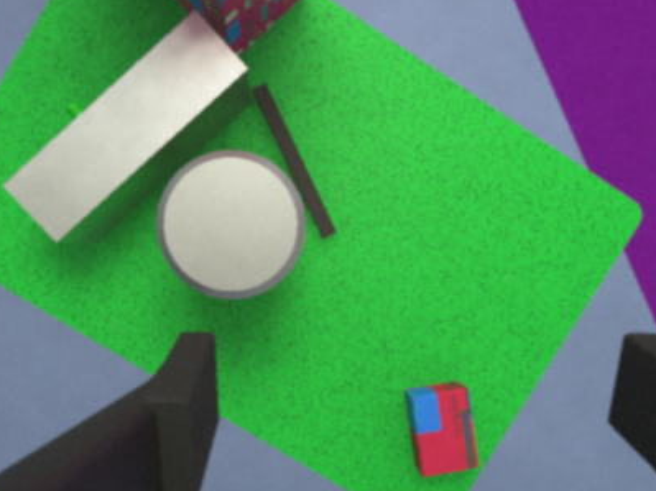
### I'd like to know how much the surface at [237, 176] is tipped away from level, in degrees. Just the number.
0

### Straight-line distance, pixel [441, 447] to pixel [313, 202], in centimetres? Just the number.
18

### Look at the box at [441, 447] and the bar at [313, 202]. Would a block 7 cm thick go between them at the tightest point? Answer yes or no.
Yes.

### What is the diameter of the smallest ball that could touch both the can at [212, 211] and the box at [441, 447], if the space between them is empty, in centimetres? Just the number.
12

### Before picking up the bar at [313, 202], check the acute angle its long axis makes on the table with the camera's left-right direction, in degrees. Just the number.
64

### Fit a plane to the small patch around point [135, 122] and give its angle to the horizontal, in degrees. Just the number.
0

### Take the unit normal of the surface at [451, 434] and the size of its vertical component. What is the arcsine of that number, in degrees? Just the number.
90

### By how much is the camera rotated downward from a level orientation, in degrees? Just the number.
84

